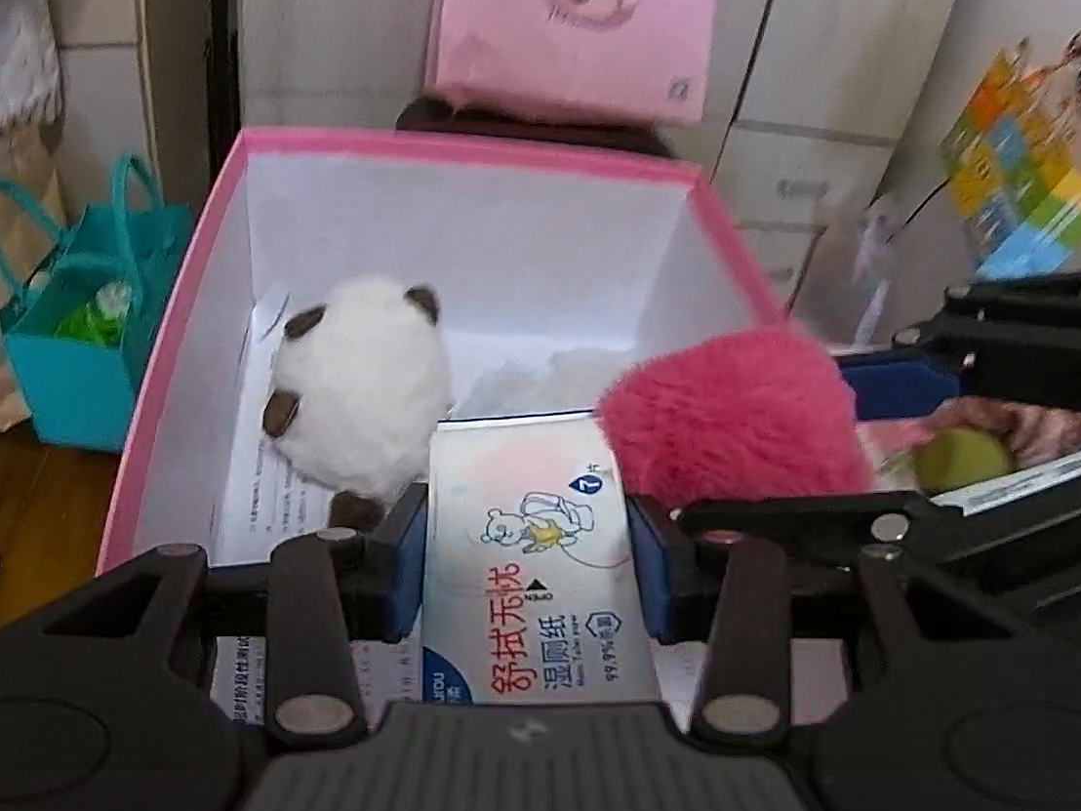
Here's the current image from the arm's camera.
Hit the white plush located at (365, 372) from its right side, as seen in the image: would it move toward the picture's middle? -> no
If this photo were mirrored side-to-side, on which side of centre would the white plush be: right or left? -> right
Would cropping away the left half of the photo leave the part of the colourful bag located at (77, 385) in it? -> no
